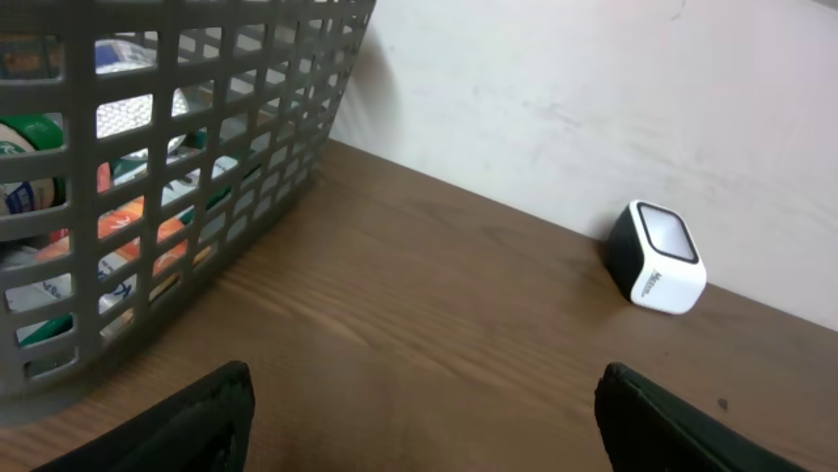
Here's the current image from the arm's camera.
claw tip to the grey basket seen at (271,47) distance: 0.214m
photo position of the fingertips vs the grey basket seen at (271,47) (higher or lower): lower
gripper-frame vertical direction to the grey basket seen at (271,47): up
